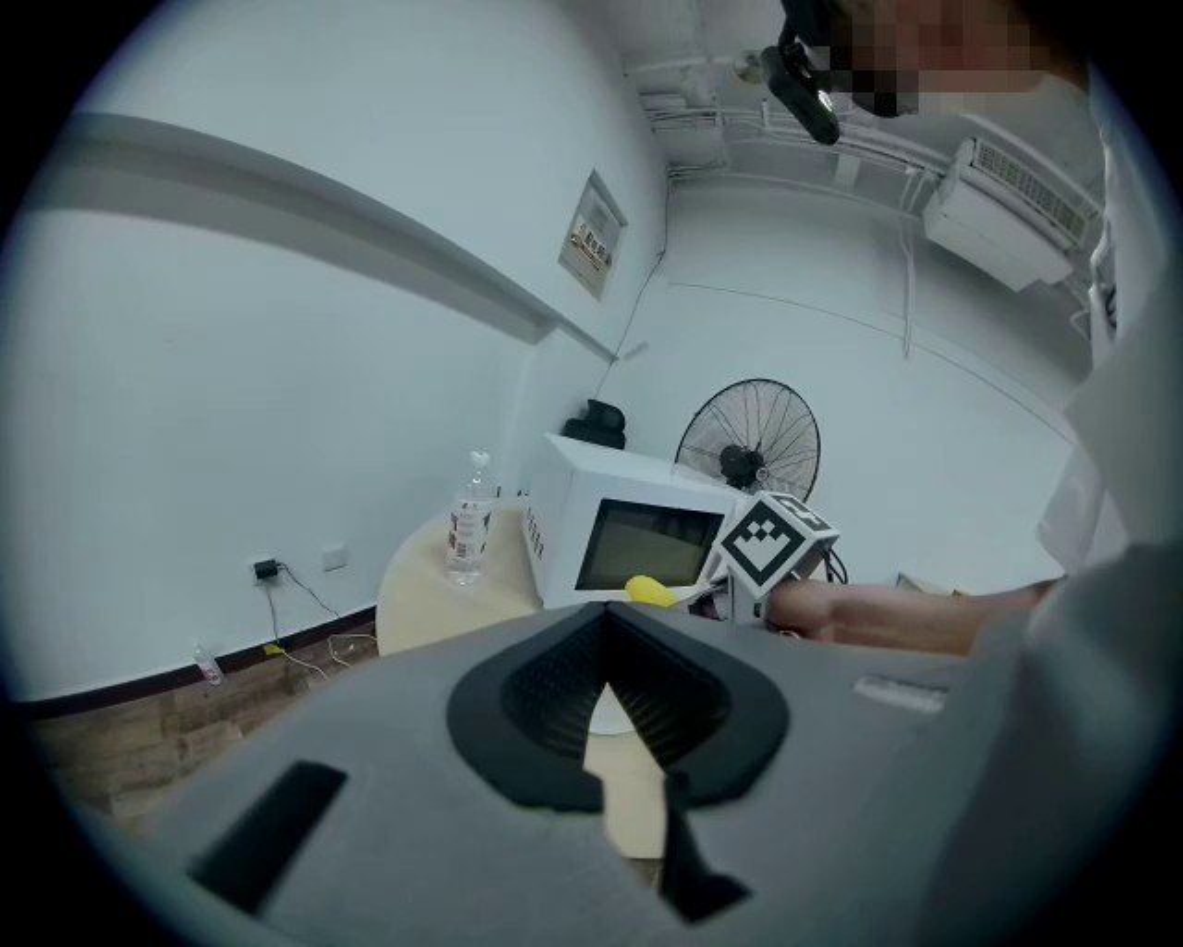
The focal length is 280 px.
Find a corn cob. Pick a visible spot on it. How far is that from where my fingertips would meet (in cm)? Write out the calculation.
Where the fingertips would meet: pixel (616, 597), depth ~ 11.0 cm
Corn cob: pixel (647, 594), depth ~ 30.5 cm
Ahead = object depth - fingertip depth = 30.5 - 11.0 = 19.5 cm
Right of the fingertips ~ 5.0 cm
Down from the fingertips ~ 9.3 cm
Straight-line distance = sqrt(ahead**2 + right**2 + down**2) = sqrt(19.5**2 + 5.0**2 + 9.3**2) = 22.2 cm
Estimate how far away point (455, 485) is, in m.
1.190
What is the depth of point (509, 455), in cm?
143.1
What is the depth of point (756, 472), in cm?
114.0
